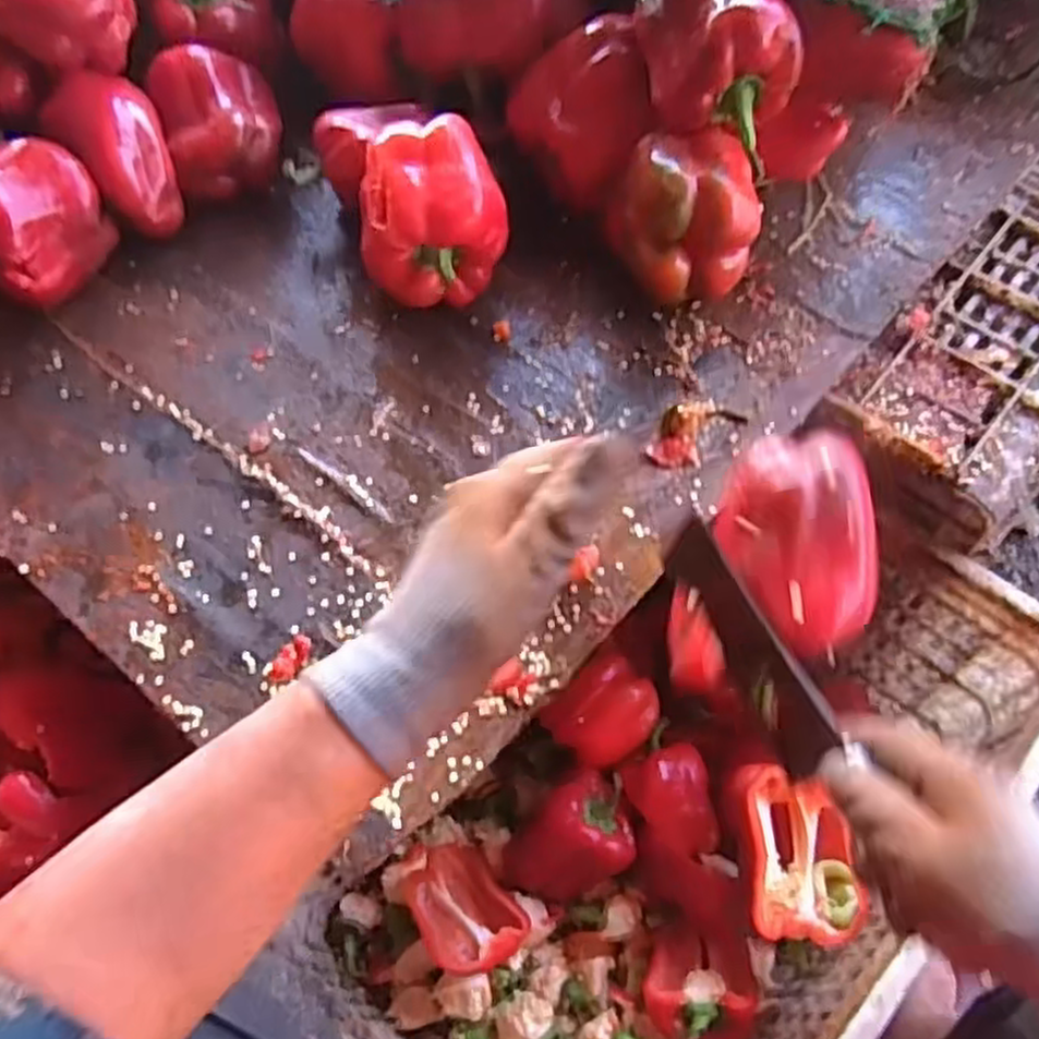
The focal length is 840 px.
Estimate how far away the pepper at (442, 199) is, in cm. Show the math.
Opposite edges: (433, 116), (433, 307)
Actual size ≈ 12.9 cm
Size in the image = 307 - 116 = 191 px
Depth = focal length × actual size / size in the image = 840 × 12.9 / 191 = 56.7 cm
